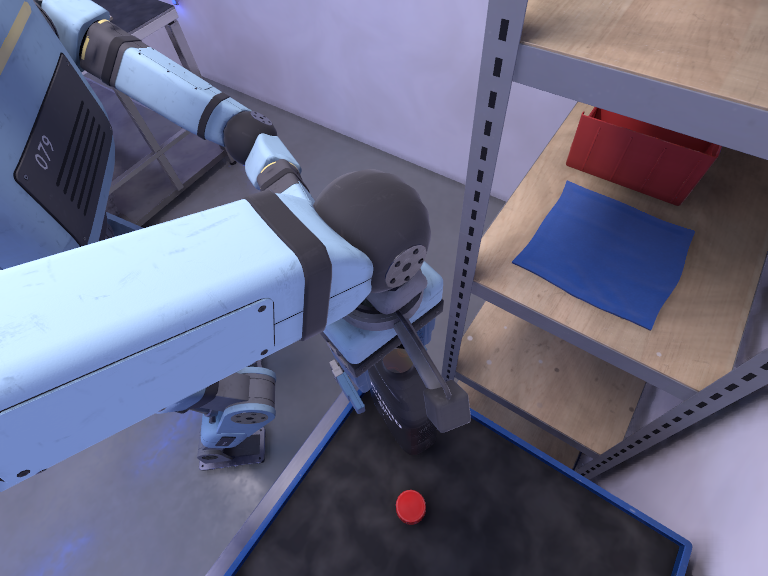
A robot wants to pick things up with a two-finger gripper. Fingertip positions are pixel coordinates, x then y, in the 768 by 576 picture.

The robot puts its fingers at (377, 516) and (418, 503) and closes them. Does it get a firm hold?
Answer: No

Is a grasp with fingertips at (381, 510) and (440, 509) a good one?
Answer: Yes

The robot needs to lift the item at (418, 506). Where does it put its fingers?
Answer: [[389, 509], [432, 507]]

